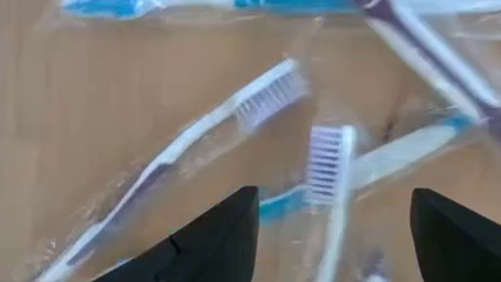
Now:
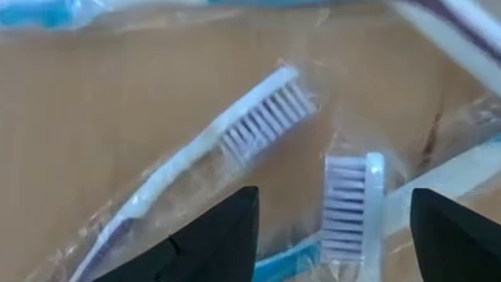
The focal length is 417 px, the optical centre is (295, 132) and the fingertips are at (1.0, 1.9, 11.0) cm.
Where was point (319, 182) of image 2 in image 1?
[306, 143]
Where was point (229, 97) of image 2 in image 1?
[245, 78]
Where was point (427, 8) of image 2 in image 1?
[392, 26]
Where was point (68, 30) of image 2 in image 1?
[132, 20]
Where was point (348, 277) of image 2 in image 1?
[324, 213]
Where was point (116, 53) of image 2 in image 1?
[164, 40]
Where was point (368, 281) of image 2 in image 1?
[337, 218]
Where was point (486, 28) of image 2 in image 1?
[432, 45]
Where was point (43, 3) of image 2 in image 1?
out of view
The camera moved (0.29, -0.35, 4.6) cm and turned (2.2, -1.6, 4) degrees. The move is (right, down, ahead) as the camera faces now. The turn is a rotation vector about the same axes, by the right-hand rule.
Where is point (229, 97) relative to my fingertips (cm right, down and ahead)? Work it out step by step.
In image 1: (245, 78)
Lens distortion: small
With the camera's turn undone = (245, 78) rotated by (-2.2, 1.6, -4) degrees = (254, 98)
Shift in x = 254 − 229 = 25 px
Pixels from centre = 254 − 295 = -41 px
Depth = (focal length × move right − pixels from centre × move ahead) / shift = (417 × 0.29 − (-41) × 4.6) / 25 = (120.93 − (-188.6)) / 25 = 309.53 / 25 = 12.4 cm
Right of the camera = (x − centre x) × depth / focal length = (229 − 295) × 12.4 / 417 = -2.0 cm
Down from the camera = (y − centre y) × depth / focal length = (97 − 132) × 12.4 / 417 = -1.0 cm
Offset = (right, down, depth) − fingertips = (-2.0, -1.0, 12.4) − (1.0, 1.9, 11.0) = (-3.0, -2.9, 1.4) cm
Between the fingers? no
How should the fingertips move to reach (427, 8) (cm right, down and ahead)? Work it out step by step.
In image 1: (392, 26)
Lens distortion: small
With the camera's turn undone = (392, 26) rotated by (-2.2, 1.6, -4) degrees = (396, 35)
Shift in x = 396 − 427 = -31 px
Pixels from centre = 396 − 295 = 101 px
Depth = (focal length × move right − pixels from centre × move ahead) / shift = (417 × 0.29 − 101 × 4.6) / (-31) = (120.93 − 464.6) / (-31) = -343.67 / (-31) = 11.1 cm
Right of the camera = (x − centre x) × depth / focal length = (427 − 295) × 11.1 / 417 = 3.5 cm
Down from the camera = (y − centre y) × depth / focal length = (8 − 132) × 11.1 / 417 = -3.3 cm
Offset = (right, down, depth) − fingertips = (3.5, -3.3, 11.1) − (1.0, 1.9, 11.0) = (2.5, -5.2, 0.1) cm
Between the fingers? no
